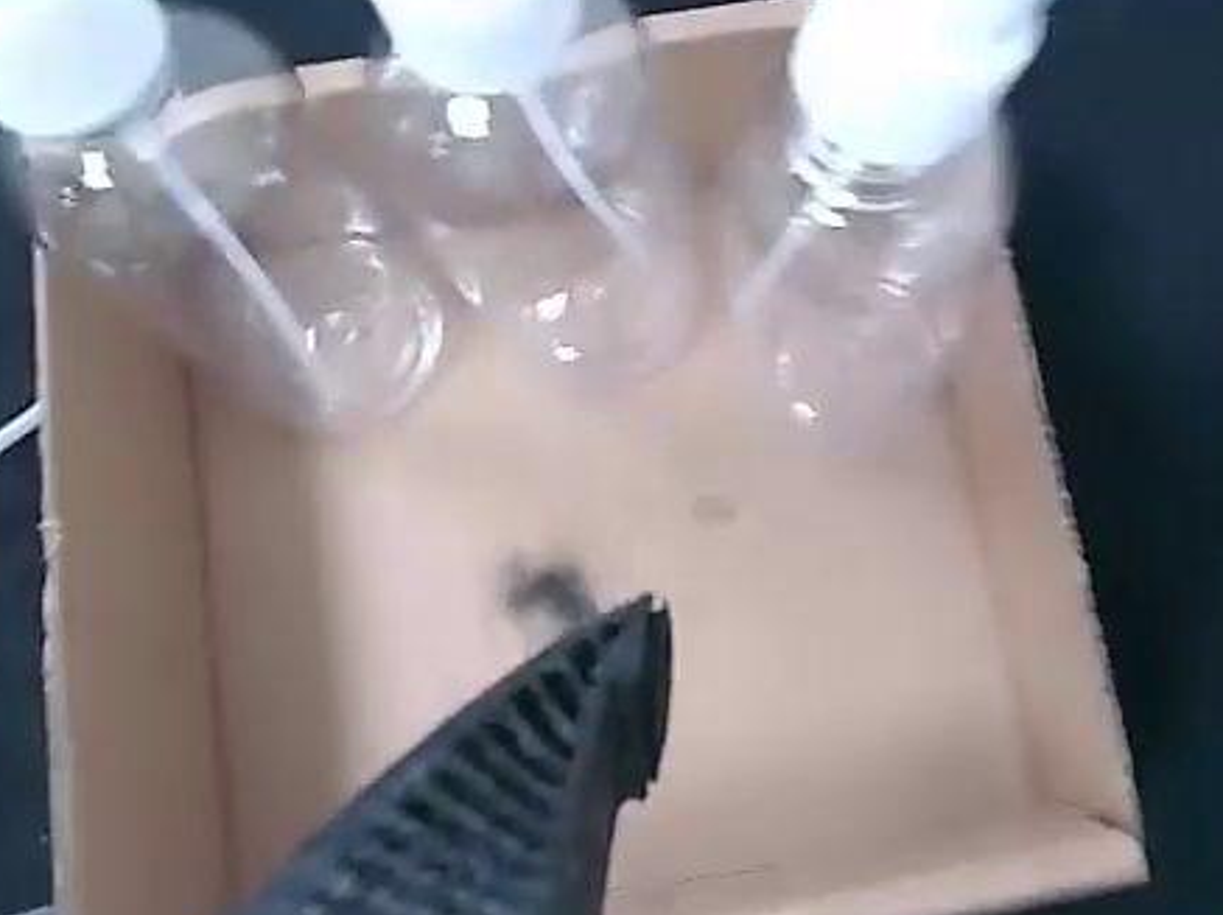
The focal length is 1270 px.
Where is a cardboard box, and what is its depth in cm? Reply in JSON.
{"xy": [278, 603], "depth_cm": 23.6}
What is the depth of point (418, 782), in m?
0.10
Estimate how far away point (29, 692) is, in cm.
23.2
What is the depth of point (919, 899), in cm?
18.0
